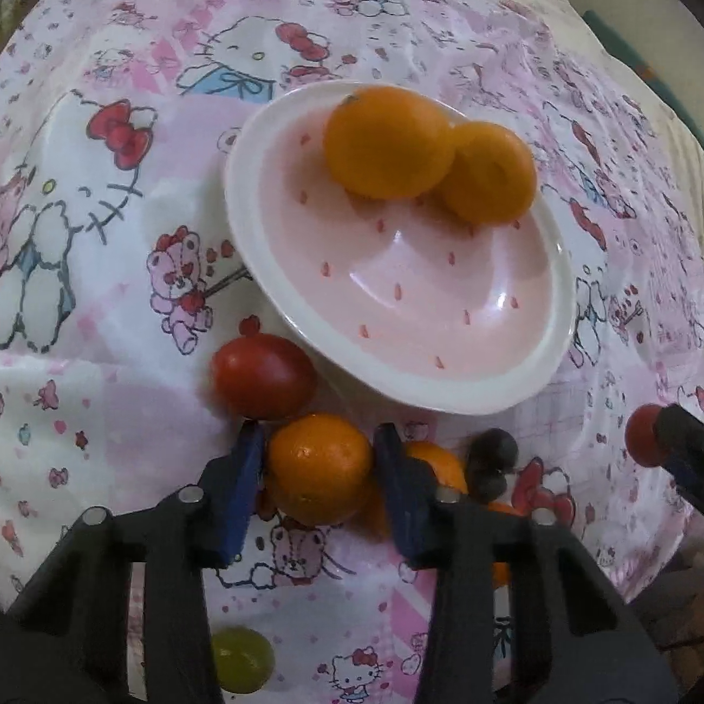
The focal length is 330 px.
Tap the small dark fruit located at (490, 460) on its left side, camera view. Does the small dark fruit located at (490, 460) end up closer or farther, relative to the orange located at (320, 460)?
farther
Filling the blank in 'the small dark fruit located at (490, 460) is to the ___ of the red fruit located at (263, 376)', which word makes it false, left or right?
left
